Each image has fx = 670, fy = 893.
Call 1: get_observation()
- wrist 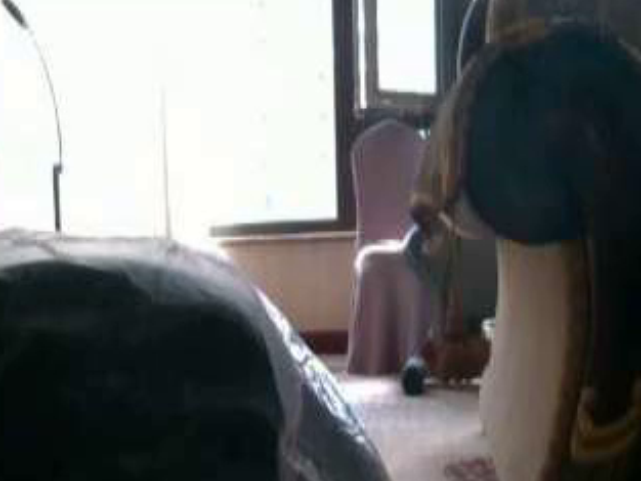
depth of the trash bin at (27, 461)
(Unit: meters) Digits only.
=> 0.21
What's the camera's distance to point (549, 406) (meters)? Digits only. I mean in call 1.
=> 0.89
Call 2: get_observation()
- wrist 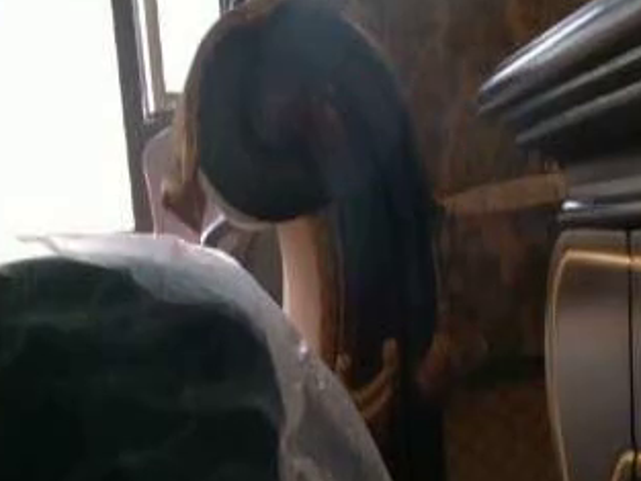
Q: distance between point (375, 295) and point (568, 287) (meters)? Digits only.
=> 0.43
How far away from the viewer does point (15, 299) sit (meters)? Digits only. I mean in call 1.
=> 0.22
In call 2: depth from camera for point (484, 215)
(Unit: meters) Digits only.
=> 0.89
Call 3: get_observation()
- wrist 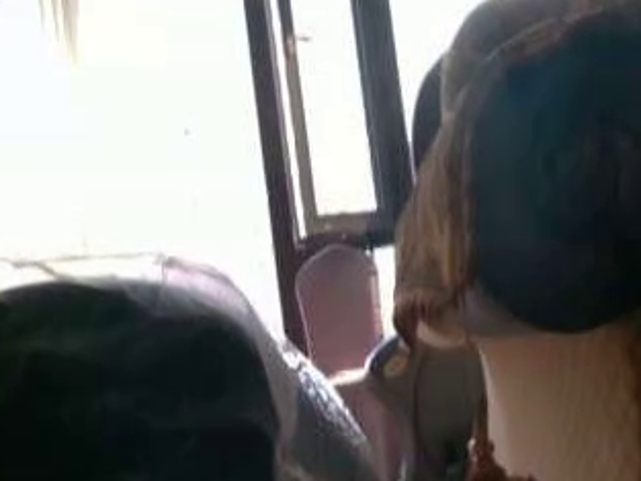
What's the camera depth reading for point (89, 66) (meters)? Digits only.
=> 3.30
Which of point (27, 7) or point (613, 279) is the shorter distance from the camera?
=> point (613, 279)
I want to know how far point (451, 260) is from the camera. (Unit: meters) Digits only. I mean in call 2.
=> 0.89
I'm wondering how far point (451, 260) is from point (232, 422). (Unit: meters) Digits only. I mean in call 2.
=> 0.69
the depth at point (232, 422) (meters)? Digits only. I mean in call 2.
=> 0.23
